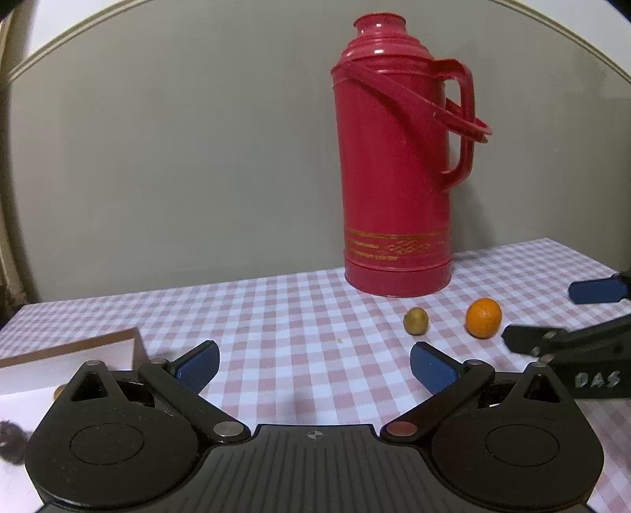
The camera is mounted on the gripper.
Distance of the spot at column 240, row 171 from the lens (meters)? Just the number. 0.427
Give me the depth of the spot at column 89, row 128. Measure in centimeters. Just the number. 36.1
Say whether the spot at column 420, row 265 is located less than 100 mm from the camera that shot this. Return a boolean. false
